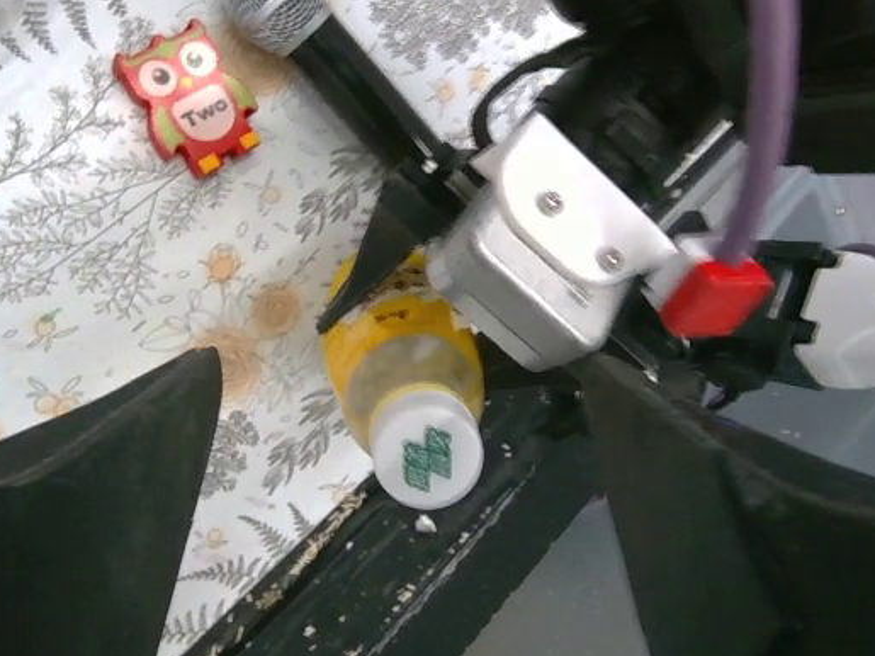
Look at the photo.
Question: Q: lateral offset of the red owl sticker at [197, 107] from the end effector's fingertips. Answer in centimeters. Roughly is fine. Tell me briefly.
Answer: Roughly 11 centimetres left for the red owl sticker at [197, 107].

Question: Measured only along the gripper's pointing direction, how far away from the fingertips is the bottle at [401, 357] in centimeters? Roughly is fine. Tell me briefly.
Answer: 4 centimetres more.

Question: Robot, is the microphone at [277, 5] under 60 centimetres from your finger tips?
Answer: Yes.

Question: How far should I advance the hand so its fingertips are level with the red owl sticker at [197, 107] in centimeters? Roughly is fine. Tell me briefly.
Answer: Looks like 20 centimetres.

